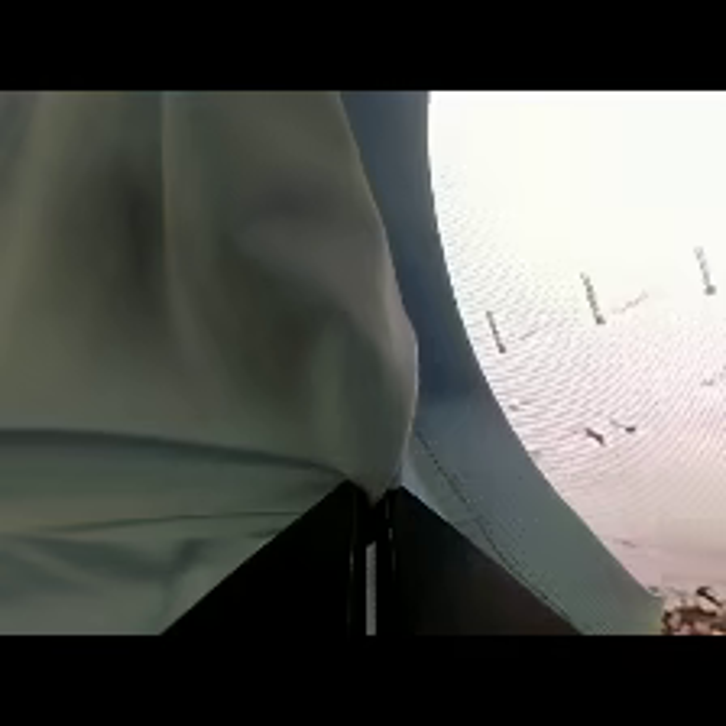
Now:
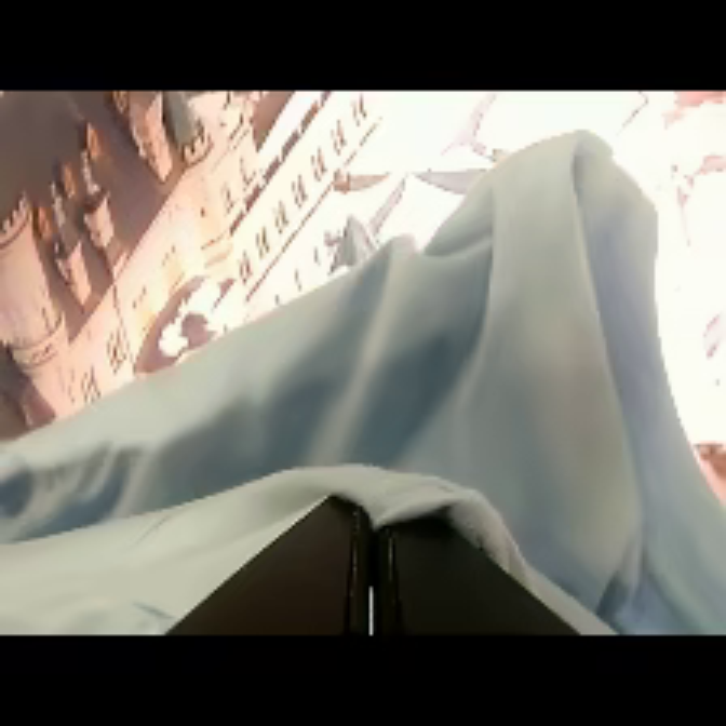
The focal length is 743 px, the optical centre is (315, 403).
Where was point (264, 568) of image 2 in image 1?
on the gripper
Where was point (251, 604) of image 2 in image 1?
on the gripper
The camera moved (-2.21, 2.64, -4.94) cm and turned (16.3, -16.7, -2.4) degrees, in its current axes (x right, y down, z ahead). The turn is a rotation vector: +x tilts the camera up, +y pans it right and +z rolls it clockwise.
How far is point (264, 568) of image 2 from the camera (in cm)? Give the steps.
In image 1: it moves with the camera, so can't triangulate
Depth by eye ≈ 11.4 cm
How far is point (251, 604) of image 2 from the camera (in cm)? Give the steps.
In image 1: it moves with the camera, so can't triangulate
Depth by eye ≈ 10.8 cm
